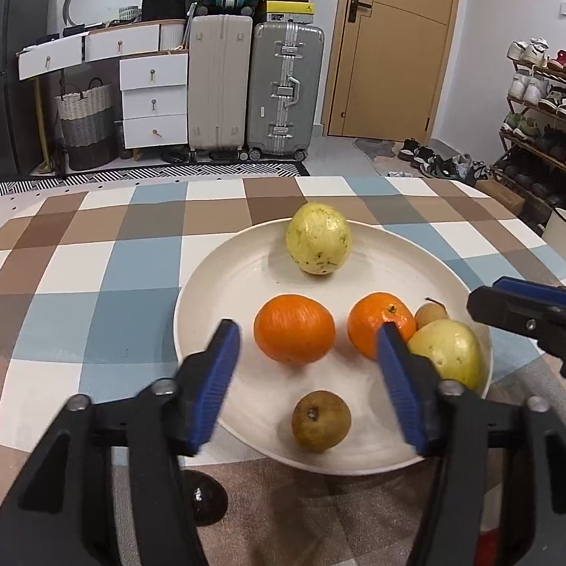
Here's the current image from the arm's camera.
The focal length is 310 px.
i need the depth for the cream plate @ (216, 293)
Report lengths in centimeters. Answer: Its depth is about 22.7 cm.
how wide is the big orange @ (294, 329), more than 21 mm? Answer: Yes.
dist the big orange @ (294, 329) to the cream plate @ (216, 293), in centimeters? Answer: My estimate is 9.0 cm.
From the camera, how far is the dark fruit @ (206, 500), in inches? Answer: Maybe 4.0 in.
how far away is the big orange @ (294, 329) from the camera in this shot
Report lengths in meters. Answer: 0.163 m or so.
